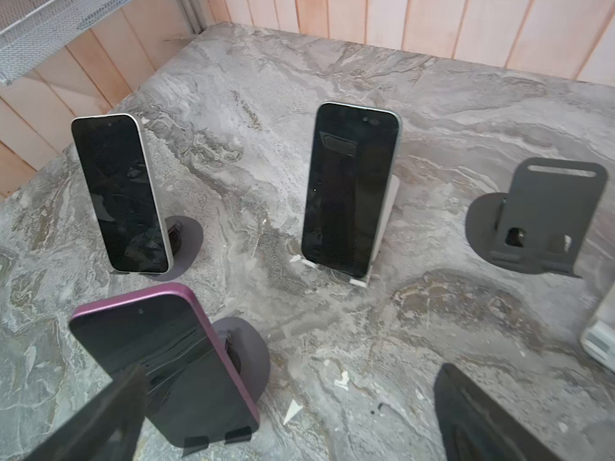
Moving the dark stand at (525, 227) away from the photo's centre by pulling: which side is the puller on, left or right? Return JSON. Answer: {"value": "right"}
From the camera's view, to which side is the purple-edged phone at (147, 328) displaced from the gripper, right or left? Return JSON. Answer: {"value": "left"}
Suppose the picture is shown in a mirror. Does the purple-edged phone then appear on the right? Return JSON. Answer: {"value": "yes"}
